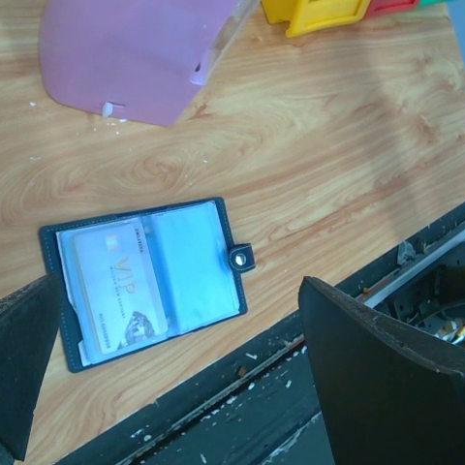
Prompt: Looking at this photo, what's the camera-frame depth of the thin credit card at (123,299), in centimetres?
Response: I'd say 30.3 centimetres.

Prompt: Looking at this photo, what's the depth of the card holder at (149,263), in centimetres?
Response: I'd say 31.7 centimetres.

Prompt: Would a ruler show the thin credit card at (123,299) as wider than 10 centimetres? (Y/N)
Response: N.

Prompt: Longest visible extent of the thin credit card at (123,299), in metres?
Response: I'd guess 0.088 metres.

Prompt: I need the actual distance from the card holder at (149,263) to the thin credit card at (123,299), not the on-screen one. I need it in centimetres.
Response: It comes to 3.4 centimetres.

